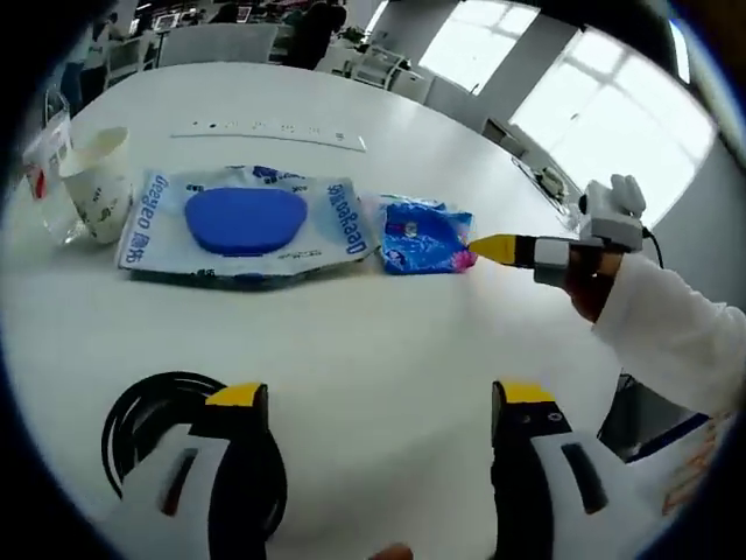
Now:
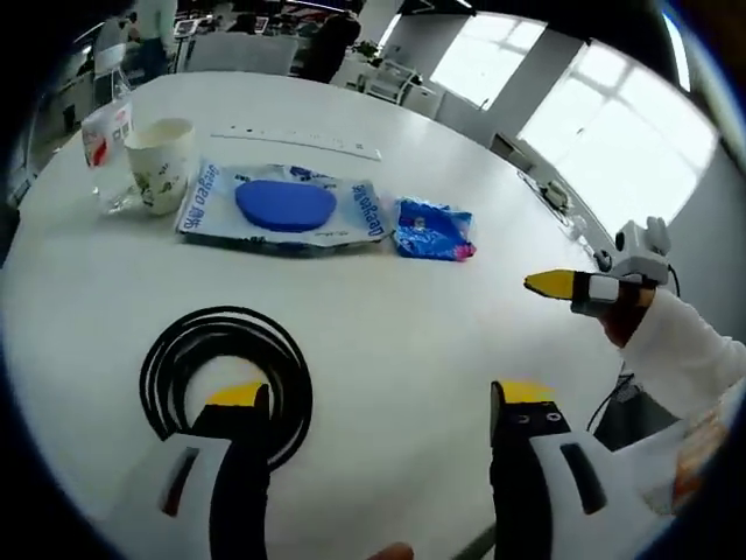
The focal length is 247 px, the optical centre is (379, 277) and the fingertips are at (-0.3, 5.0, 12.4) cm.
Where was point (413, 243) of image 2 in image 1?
[403, 255]
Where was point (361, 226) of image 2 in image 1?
[339, 240]
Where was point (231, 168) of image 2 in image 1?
[182, 177]
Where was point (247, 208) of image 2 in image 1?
[197, 229]
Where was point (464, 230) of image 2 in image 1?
[463, 233]
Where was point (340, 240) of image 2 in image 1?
[311, 264]
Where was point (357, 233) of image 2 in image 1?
[333, 252]
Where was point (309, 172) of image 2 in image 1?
[275, 172]
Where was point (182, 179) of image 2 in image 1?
[122, 200]
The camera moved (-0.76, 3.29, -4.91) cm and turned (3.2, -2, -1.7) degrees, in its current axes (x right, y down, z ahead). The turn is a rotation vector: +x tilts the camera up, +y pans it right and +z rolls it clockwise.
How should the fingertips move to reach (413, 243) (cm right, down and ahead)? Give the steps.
Match in image 1: (403, 255)
Lens distortion: small
Corrected for the turn = (403, 255) rotated by (-3.2, 2, 1.7) degrees = (412, 270)
Disparity in y = 270 − 243 = 27 px
Pixels from centre = 270 − 277 = -7 px
Depth = (focal length × move down − pixels from centre × move ahead) / disparity = (247 × 3.29 − (-7) × (-4.91)) / 27 = (812.63 − 34.37) / 27 = 778.26 / 27 = 28.8 cm
Right of the camera = (x − centre x) × depth / focal length = (413 − 379) × 28.8 / 247 = 4.0 cm
Down from the camera = (y − centre y) × depth / focal length = (243 − 277) × 28.8 / 247 = -4.0 cm
Offset = (right, down, depth) − fingertips = (4.0, -4.0, 28.8) − (-0.3, 5.0, 12.4) = (4.3, -9.0, 16.4) cm
If I closed now, would that point be between the fingertips? no
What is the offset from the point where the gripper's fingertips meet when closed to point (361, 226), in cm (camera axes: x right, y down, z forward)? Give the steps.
Match in image 1: (339, 240)
Lens distortion: small
Corrected for the turn = (339, 240) rotated by (-3.2, 2, 1.7) degrees = (349, 253)
Disparity in y = 253 − 226 = 27 px
Pixels from centre = 253 − 277 = -24 px
Depth = (focal length × move down − pixels from centre × move ahead) / disparity = (247 × 3.29 − (-24) × (-4.91)) / 27 = (812.63 − 117.84) / 27 = 694.79 / 27 = 25.7 cm
Right of the camera = (x − centre x) × depth / focal length = (361 − 379) × 25.7 / 247 = -1.9 cm
Down from the camera = (y − centre y) × depth / focal length = (226 − 277) × 25.7 / 247 = -5.3 cm
Offset = (right, down, depth) − fingertips = (-1.9, -5.3, 25.7) − (-0.3, 5.0, 12.4) = (-1.6, -10.3, 13.3) cm
If I closed now, would that point be between the fingertips? no
